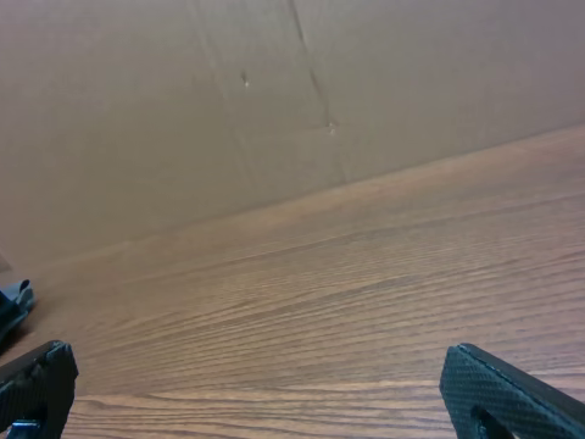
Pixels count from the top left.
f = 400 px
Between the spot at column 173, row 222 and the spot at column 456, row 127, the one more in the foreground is the spot at column 456, row 127.
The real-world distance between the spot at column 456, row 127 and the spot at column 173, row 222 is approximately 19.7 inches.
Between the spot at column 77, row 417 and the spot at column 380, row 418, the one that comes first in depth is the spot at column 380, row 418.
